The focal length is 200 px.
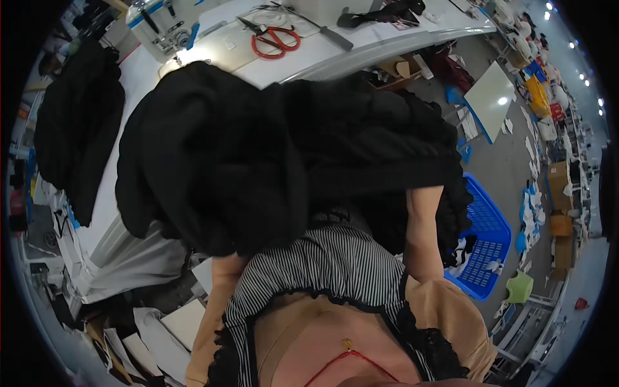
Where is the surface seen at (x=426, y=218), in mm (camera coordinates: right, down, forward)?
(172, 39, 260)

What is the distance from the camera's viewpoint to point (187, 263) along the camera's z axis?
3.222ft

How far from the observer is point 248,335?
15.6 centimetres

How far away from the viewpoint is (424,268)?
0.282 meters

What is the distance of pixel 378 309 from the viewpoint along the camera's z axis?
0.166 m

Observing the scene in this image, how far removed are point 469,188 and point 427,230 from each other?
863 millimetres

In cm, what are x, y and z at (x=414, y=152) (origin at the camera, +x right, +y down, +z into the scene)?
(12.5, -4.7, 21.4)

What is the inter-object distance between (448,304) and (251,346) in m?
0.213

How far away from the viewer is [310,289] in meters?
0.187

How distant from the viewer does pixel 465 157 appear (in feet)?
3.968

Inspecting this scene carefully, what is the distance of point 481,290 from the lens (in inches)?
30.15

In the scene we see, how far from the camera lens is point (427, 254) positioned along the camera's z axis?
0.918 ft

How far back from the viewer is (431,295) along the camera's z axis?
0.174 meters

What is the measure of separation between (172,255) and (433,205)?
108.9 centimetres

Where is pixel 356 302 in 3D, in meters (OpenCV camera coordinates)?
(0.045, 0.112, 0.175)
